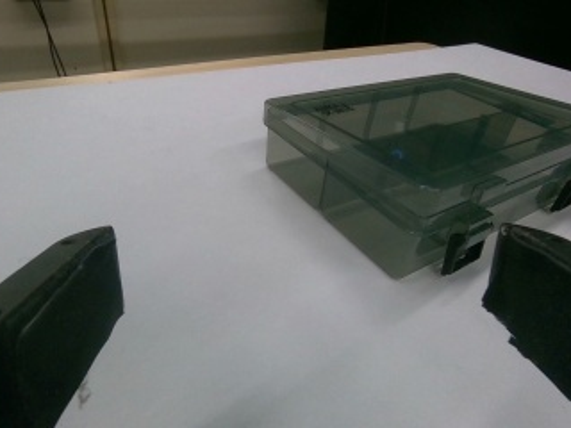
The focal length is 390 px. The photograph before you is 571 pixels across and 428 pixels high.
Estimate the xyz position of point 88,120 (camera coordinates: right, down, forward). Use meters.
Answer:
(-0.160, -0.076, 0.304)

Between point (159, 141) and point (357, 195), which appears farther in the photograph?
point (159, 141)

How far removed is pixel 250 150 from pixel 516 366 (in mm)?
208

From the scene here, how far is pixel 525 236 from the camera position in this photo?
0.09 m

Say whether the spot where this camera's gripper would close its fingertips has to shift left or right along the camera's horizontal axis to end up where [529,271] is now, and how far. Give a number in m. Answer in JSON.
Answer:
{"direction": "right", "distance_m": 0.047}

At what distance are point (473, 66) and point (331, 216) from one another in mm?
449

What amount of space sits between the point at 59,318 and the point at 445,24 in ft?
4.59

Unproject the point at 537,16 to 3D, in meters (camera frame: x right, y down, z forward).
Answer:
(0.609, -0.476, 0.960)

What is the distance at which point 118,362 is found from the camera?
148mm

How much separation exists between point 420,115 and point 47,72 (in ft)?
4.45

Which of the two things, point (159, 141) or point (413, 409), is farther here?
point (159, 141)

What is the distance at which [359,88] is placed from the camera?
0.960ft

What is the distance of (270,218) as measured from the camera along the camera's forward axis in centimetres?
22.9

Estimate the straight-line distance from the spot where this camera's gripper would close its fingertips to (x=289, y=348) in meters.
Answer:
0.07

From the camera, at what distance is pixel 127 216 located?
0.714 feet

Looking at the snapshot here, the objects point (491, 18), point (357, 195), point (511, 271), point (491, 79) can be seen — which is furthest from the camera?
point (491, 18)

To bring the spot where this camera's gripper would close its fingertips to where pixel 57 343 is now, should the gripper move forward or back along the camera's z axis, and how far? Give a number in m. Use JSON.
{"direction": "back", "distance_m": 0.052}

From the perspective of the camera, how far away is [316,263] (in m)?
0.20

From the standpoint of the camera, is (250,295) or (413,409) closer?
(413,409)

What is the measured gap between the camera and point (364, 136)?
32.1 cm

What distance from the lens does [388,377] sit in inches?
6.15

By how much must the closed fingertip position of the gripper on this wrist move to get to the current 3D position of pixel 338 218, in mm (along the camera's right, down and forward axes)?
(26, -5, 109)

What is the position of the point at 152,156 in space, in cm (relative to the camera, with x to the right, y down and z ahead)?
(-9.5, -4.1, 27.1)

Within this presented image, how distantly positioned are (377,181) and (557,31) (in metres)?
1.03

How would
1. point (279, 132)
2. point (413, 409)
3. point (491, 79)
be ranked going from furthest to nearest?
1. point (491, 79)
2. point (279, 132)
3. point (413, 409)

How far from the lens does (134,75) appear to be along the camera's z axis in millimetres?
458

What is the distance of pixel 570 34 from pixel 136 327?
112.5 centimetres
